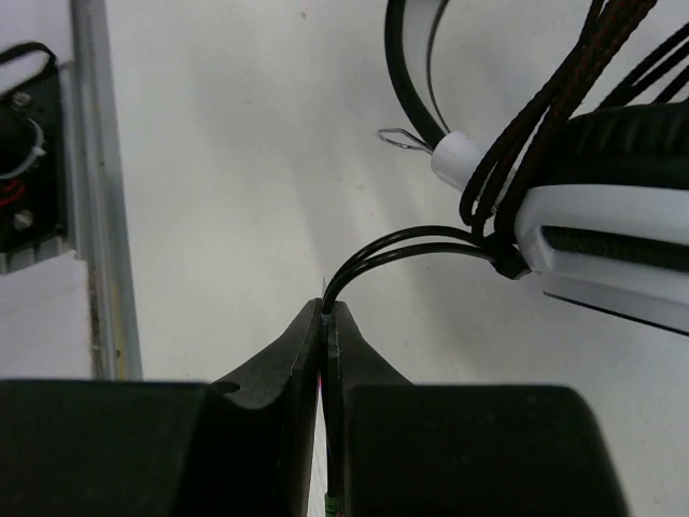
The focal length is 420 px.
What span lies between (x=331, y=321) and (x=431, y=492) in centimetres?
9.3

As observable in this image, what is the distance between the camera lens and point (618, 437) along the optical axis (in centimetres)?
23.7

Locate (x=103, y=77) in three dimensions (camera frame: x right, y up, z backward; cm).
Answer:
(-24.6, 19.2, -42.5)

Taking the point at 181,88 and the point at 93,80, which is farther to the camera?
the point at 93,80

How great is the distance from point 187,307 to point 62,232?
154mm

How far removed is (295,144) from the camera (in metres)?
0.345

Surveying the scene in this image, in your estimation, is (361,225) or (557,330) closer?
(557,330)

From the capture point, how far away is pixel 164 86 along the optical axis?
39.8cm

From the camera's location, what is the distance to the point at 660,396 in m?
0.238

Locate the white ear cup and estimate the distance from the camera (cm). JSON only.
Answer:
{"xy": [603, 221], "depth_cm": 10.2}

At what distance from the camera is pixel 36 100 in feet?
1.392

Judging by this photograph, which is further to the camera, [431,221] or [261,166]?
[261,166]

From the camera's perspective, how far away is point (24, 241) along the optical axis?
37.6cm

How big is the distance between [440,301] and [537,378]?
75 mm

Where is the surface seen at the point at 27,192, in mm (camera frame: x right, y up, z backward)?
(-298, 68, -390)

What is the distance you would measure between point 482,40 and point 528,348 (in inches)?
9.55

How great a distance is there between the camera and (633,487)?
0.229 meters

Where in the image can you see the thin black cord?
(398, 254)

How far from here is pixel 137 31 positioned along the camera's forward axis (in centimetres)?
43.0
